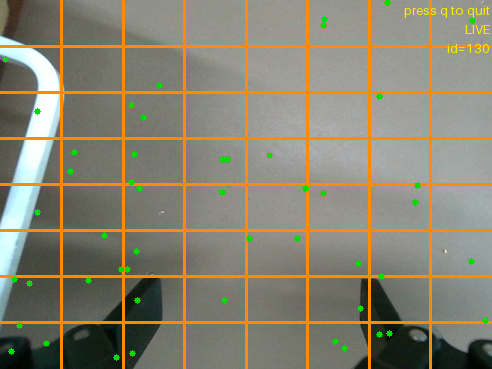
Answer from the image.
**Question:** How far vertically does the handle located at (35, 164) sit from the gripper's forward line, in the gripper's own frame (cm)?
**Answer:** 6.6 cm up.

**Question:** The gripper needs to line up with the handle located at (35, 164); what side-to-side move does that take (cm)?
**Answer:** 9.0 cm to the left.

